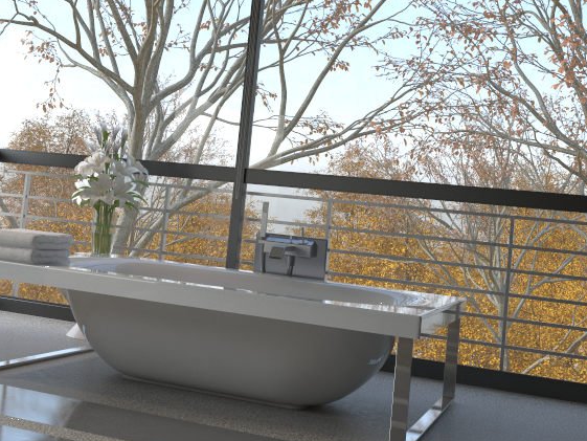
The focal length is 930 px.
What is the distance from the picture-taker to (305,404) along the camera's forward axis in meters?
4.08

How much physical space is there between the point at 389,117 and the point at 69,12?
11.3 feet

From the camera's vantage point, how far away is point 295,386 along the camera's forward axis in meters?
3.92

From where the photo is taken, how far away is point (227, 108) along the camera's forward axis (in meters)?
7.61

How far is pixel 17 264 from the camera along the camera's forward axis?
3.92 meters

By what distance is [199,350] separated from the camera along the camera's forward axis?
13.0 feet

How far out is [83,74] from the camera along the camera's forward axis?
27.2 ft

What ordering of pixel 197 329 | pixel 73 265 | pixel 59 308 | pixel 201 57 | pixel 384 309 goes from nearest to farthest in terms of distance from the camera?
pixel 384 309
pixel 197 329
pixel 73 265
pixel 59 308
pixel 201 57

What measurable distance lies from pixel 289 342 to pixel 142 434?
757mm

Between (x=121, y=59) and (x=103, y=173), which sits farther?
(x=121, y=59)

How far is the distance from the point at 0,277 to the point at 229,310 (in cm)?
106

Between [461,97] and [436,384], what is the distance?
267cm

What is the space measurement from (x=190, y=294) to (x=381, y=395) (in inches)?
54.1

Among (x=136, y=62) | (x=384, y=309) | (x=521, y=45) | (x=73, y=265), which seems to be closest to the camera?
(x=384, y=309)

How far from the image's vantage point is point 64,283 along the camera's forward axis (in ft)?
12.6

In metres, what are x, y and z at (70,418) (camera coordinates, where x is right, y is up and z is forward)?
(-0.82, -0.72, 3.41)

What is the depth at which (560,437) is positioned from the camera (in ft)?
13.5

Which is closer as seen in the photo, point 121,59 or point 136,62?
point 121,59

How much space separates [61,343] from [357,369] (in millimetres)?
1928

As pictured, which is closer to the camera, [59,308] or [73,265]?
[73,265]

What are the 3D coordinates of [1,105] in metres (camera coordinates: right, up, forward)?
(-2.85, 1.12, 8.82)

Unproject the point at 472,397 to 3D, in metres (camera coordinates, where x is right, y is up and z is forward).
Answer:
(0.89, -0.88, 4.87)

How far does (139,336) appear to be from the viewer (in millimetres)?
4035
